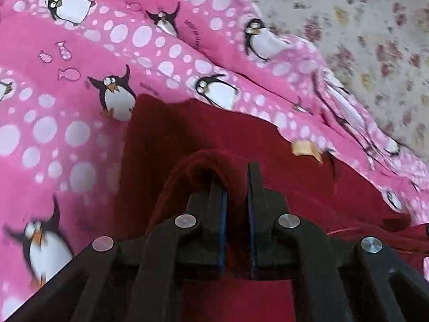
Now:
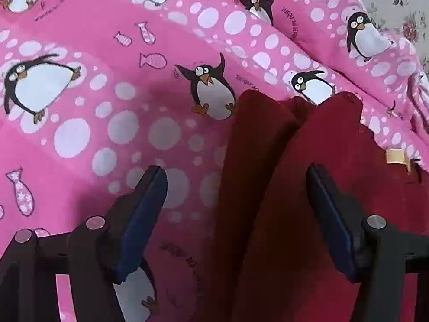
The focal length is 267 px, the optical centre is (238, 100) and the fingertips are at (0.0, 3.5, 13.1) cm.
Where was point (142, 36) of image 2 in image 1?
[61, 54]
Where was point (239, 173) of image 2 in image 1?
[136, 165]
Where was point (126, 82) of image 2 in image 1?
[47, 94]
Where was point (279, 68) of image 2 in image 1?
[182, 74]
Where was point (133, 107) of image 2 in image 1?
[53, 113]
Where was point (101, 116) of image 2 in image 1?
[28, 122]
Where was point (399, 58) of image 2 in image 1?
[298, 57]
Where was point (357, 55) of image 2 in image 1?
[256, 58]
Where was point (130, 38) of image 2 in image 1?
[50, 56]
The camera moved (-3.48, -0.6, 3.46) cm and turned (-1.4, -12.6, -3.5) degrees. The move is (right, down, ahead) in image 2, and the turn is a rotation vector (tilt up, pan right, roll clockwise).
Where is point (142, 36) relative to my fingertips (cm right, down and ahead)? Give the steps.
Same point in image 1: (61, 54)
Lens distortion: too large to triangulate
Depth by eye ~ 18.5 cm
Right of the camera ~ -7.1 cm
Down from the camera ~ -4.7 cm
From the fingertips = (right, down, depth) - fingertips = (-7.1, -4.7, 18.5) - (0.0, 3.5, 13.1) = (-7.1, -8.2, 5.4) cm
Between the fingers? no
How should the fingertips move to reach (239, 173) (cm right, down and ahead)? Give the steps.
Same point in image 1: (136, 165)
Lens distortion: too large to triangulate
Depth by eye ~ 13.6 cm
Right of the camera = (x - centre x) * depth / focal length = (239 - 238) * 13.6 / 267 = 0.1 cm
Down from the camera = (y - centre y) * depth / focal length = (173 - 100) * 13.6 / 267 = 3.7 cm
From the fingertips = (right, down, depth) - fingertips = (0.1, 3.7, 13.6) - (0.0, 3.5, 13.1) = (0.1, 0.2, 0.5) cm
Between the fingers? yes
